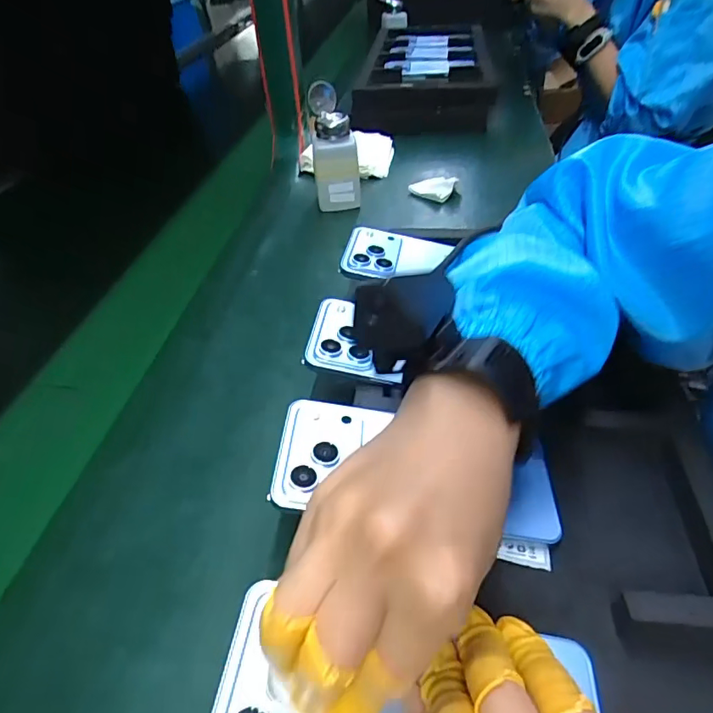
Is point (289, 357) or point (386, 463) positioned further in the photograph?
point (289, 357)

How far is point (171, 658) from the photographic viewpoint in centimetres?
26.7

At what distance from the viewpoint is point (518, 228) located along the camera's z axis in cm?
30.7

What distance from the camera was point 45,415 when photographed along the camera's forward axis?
419mm

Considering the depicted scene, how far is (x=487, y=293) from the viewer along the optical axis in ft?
0.835

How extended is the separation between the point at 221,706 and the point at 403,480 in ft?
0.401

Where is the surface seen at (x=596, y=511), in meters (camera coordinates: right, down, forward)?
(0.138, 0.089, 0.292)

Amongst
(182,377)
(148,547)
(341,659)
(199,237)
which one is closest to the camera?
(341,659)

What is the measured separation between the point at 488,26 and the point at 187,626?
1.168 metres

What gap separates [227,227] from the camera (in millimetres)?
582

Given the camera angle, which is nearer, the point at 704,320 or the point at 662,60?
the point at 704,320

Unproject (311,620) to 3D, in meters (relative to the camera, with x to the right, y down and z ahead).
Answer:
(-0.015, 0.089, 0.172)

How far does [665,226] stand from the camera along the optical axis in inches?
10.44

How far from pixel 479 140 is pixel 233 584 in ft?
2.320

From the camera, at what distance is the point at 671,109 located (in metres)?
0.744

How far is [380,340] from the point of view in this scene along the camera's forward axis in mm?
217

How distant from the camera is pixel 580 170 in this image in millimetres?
296

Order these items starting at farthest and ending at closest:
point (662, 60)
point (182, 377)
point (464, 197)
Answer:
point (662, 60) > point (464, 197) > point (182, 377)

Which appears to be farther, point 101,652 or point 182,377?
point 182,377

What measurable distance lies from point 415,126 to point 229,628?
0.724 m

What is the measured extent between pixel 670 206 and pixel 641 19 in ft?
2.195

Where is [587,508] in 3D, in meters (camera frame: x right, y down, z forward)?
(0.134, 0.088, 0.293)

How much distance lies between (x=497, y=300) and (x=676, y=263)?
0.097 meters
